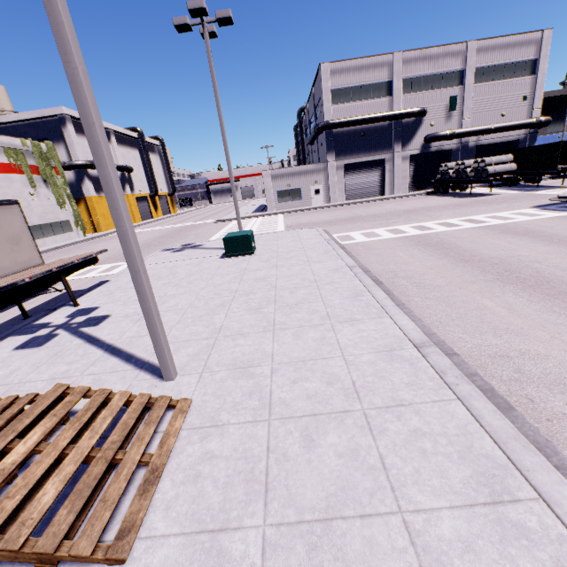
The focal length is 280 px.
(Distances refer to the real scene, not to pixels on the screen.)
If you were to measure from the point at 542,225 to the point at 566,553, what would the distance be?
587 inches

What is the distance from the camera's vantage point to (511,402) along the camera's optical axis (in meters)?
3.87

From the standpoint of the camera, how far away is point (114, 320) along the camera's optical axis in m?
7.96

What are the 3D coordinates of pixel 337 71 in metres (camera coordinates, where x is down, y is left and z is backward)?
(-23.59, -6.06, -31.52)

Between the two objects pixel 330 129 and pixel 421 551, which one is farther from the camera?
pixel 330 129

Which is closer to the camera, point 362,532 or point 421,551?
point 421,551

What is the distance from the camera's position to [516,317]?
19.2 feet

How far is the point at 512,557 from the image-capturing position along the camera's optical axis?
218 centimetres

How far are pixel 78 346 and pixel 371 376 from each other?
6.60 metres

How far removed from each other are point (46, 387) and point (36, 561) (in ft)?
11.9

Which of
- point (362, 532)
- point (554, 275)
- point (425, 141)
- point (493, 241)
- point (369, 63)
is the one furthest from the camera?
point (425, 141)

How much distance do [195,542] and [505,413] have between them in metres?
3.86

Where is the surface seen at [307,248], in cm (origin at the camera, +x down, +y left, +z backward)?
(-164, -114, -1330)

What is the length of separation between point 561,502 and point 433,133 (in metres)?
39.0

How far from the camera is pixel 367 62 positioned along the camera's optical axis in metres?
31.3

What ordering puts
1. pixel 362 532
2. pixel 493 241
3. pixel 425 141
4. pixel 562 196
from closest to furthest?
1. pixel 362 532
2. pixel 493 241
3. pixel 562 196
4. pixel 425 141

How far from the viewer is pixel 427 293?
7516 millimetres

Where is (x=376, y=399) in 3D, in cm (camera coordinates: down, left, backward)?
(159, -128, -389)

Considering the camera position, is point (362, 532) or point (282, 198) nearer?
point (362, 532)

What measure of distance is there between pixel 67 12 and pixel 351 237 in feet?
45.2

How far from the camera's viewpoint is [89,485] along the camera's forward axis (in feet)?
9.61

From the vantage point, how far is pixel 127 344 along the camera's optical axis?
6473mm

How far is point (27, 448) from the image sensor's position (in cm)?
317
